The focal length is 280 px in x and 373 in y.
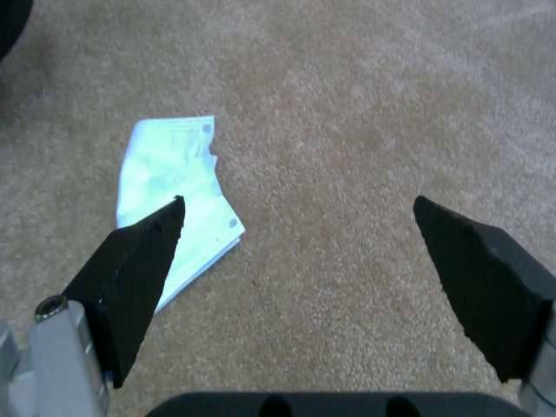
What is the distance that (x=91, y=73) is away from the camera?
33.0cm

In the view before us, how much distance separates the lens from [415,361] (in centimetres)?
21.1

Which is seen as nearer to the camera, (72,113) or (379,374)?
(379,374)

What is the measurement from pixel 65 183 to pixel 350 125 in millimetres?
295

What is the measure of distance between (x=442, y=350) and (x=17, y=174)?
387 mm

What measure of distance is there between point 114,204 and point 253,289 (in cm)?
14.1

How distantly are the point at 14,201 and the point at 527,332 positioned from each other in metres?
0.35

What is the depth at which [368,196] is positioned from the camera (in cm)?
28.0

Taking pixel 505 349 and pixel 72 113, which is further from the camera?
pixel 72 113

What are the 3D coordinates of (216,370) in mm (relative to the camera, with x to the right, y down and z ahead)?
(-44, 87, 198)

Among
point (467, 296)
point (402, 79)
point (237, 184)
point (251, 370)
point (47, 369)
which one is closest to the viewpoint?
point (47, 369)

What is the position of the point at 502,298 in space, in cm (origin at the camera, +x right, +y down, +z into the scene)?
(6.3, 1.9, 7.8)

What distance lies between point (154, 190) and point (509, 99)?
445 millimetres

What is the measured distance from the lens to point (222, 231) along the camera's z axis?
24.2 cm

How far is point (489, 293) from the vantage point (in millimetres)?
82

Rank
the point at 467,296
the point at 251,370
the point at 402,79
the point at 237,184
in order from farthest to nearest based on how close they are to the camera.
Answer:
the point at 402,79 → the point at 237,184 → the point at 251,370 → the point at 467,296

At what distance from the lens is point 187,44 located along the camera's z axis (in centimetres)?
37.1

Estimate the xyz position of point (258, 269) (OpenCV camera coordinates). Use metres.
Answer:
(-0.018, 0.040, 0.235)

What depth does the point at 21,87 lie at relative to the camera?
0.31 metres

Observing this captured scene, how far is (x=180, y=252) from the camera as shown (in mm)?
230

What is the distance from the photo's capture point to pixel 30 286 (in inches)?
8.43

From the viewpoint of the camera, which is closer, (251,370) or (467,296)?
(467,296)

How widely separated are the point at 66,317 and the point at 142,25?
0.40 metres
